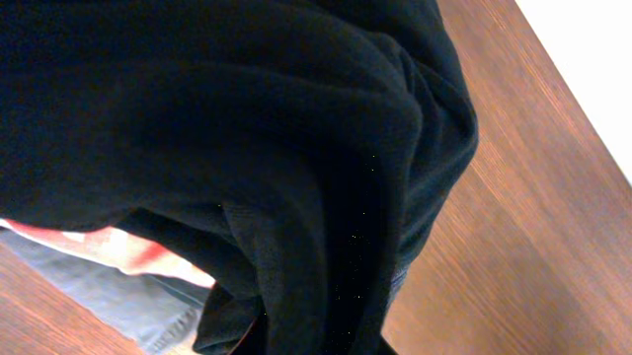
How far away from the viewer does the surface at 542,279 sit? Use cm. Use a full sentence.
Measured from the camera, the surface at 542,279 is 39.2 cm away.
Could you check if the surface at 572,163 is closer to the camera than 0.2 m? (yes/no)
No
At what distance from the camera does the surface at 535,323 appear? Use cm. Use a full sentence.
The surface at 535,323 lies at roughly 39.6 cm from the camera.
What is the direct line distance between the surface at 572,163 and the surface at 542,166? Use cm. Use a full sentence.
Taking depth into account, the surface at 572,163 and the surface at 542,166 are 4.4 cm apart.
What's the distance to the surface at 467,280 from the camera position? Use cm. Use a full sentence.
Measured from the camera, the surface at 467,280 is 36.5 cm away.
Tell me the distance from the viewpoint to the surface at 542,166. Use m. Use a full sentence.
The surface at 542,166 sits 0.373 m from the camera.
